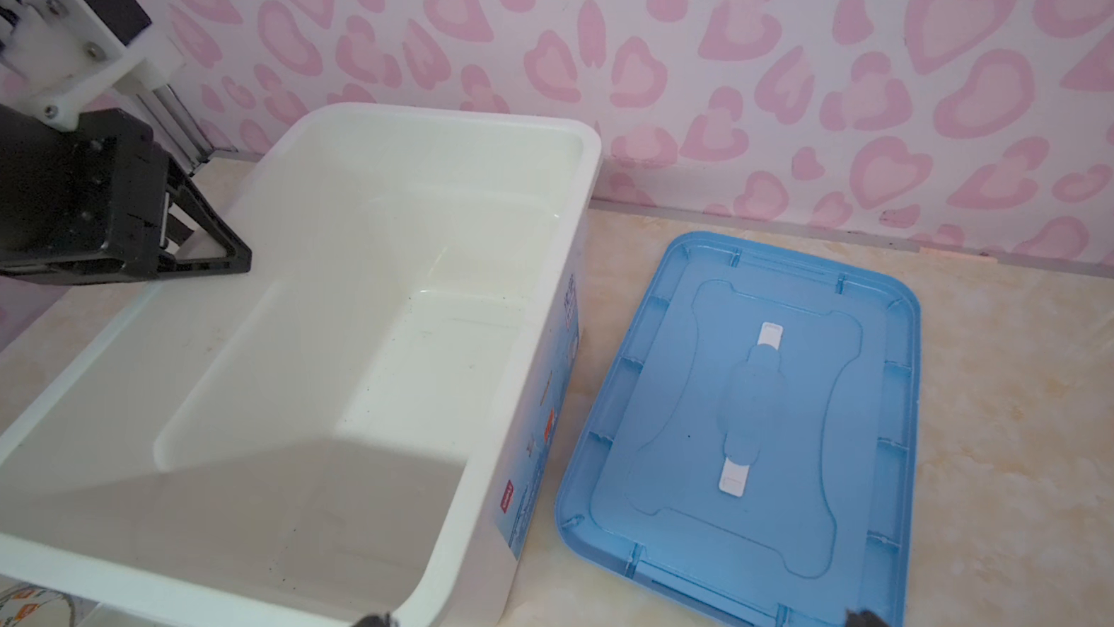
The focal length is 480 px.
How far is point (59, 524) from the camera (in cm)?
22.2
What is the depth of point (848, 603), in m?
0.320
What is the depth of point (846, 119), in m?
0.454
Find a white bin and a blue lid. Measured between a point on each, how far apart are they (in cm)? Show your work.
White bin: pixel (271, 471), depth ~ 34.7 cm
Blue lid: pixel (738, 489), depth ~ 36.3 cm
Difference across the image ~ 34.5 cm
Depth difference = 36.3 - 34.7 = 1.6 cm
Distance = sqrt(difference across the image**2 + depth difference**2) = sqrt(34.5**2 + 1.6**2) = 34.5 cm
